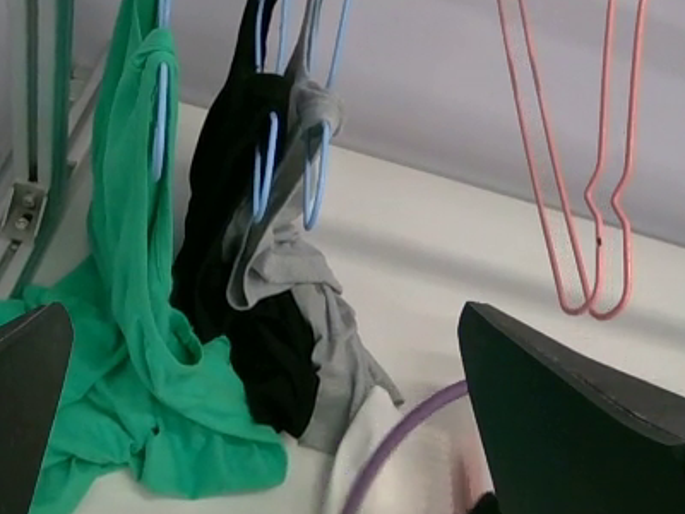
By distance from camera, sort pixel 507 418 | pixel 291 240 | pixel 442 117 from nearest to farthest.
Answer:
pixel 507 418 < pixel 291 240 < pixel 442 117

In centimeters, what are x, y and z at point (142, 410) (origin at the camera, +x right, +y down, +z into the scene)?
(-15.9, 12.2, 52.6)

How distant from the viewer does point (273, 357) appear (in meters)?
0.591

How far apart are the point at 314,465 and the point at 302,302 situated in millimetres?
150

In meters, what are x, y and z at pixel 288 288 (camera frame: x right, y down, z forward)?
(-0.053, 0.031, 0.654)

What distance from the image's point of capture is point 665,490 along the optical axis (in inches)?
3.05

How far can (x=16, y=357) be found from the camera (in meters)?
0.113

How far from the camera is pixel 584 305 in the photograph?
2.836ft

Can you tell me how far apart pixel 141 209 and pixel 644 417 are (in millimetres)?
347

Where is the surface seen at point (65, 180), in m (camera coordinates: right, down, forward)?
(-0.276, -0.076, 0.644)

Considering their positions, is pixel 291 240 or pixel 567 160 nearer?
pixel 291 240

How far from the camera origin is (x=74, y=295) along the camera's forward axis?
0.583 m

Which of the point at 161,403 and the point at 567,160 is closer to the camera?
the point at 161,403

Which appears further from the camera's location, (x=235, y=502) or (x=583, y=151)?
(x=583, y=151)

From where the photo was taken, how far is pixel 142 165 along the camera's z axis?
369mm

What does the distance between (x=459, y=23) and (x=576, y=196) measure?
336 mm

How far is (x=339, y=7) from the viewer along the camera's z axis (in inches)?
31.68

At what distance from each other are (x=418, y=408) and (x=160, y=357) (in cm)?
26.1

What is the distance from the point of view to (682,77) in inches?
34.15

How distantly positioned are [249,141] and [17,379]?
1.027 feet

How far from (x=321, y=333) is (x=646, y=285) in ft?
1.738

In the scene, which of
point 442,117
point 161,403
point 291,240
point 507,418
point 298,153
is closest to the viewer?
point 507,418

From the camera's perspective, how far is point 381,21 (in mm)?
819
